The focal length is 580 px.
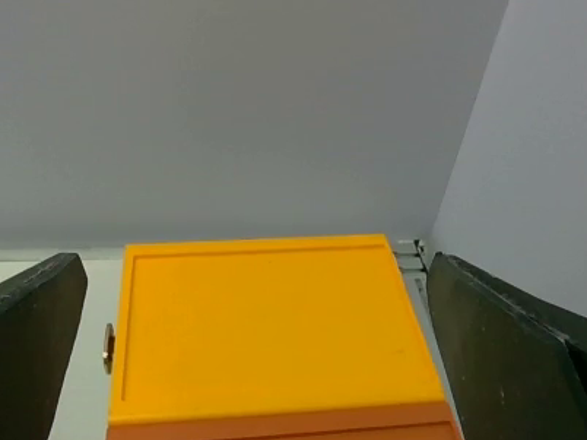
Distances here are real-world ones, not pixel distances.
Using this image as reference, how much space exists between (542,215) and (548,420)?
536 mm

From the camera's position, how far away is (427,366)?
1.407 ft

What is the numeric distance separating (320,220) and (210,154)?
0.645 ft

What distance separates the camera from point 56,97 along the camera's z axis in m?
0.633

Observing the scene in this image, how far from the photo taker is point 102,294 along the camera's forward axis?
73.2 centimetres

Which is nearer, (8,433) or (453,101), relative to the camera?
(8,433)

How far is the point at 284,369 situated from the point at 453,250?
17.59 inches

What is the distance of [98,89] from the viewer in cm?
63.5

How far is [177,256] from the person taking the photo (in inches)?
18.82

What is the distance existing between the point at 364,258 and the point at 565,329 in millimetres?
407

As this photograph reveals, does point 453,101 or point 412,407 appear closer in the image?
point 412,407

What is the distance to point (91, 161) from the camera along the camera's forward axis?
70.4 cm

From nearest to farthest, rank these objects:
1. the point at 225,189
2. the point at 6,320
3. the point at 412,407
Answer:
the point at 6,320
the point at 412,407
the point at 225,189

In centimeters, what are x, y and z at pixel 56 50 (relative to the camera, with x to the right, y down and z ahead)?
(-25.7, -18.3, 59.4)

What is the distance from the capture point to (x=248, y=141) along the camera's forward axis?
0.715 m

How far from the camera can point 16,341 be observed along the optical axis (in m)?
0.107

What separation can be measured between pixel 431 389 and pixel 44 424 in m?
0.337

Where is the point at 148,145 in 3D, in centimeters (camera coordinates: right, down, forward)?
(-18.0, -9.2, 69.9)

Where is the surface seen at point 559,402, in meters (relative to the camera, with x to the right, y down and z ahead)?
(0.039, 0.026, 0.088)

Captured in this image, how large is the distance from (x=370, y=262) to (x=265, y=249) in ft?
0.295

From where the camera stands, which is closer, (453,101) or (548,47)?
(548,47)

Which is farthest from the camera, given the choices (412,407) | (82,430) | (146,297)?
(82,430)

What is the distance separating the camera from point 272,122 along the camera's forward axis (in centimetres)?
70.0
